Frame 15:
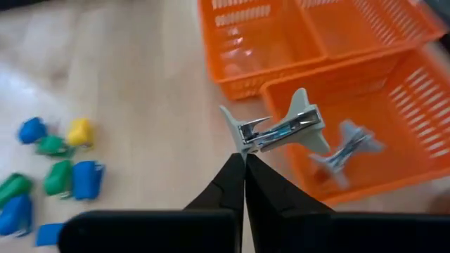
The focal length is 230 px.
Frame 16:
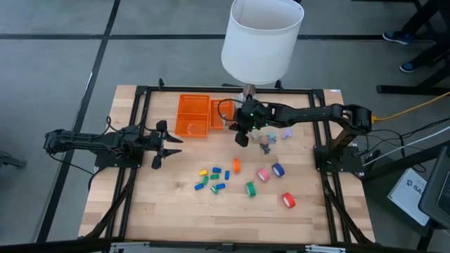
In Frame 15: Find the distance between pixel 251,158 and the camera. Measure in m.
Roughly 0.099 meters
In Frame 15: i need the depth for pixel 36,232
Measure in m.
Roughly 0.226 meters
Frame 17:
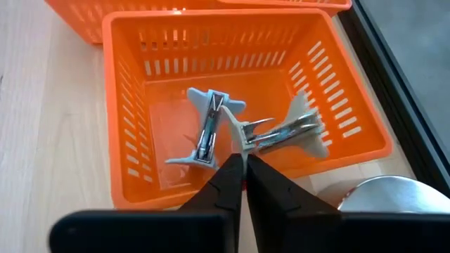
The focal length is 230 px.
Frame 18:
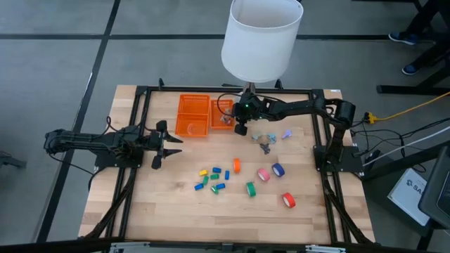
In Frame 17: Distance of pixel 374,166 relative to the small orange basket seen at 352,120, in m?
Roughly 0.067 meters
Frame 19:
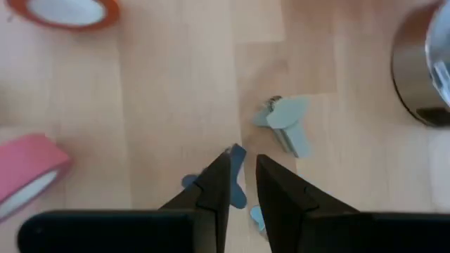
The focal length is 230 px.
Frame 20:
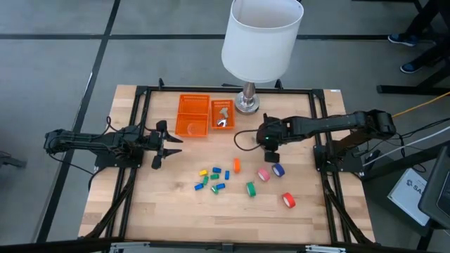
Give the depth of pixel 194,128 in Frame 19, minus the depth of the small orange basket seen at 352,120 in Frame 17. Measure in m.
0.036 meters
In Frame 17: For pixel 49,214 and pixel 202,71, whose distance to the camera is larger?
Pixel 202,71
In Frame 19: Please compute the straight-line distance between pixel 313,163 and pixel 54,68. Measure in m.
Roughly 0.226 meters
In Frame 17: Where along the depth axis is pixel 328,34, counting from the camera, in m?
Roughly 0.163 meters
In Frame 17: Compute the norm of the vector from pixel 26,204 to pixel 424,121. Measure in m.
Roughly 0.306 meters
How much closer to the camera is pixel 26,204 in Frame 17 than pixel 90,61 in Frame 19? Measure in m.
0.037 meters
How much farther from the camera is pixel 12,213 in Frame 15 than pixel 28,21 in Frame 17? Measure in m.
0.032 meters
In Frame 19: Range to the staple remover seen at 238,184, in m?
Roughly 0.194 meters
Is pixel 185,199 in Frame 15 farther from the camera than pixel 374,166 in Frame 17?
Yes
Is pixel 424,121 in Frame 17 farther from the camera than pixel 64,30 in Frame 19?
Yes
